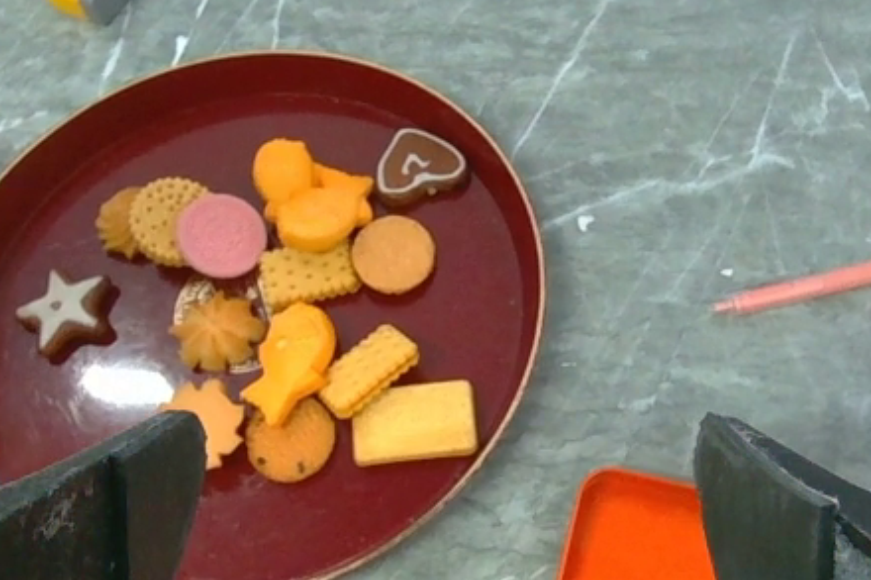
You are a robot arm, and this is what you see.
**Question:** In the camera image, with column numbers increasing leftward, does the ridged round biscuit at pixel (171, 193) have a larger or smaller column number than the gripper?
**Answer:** Larger.

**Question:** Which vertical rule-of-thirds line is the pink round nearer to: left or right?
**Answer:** Left.

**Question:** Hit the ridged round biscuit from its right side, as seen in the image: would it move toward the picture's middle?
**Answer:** No.

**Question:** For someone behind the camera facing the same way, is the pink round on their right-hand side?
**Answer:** No.

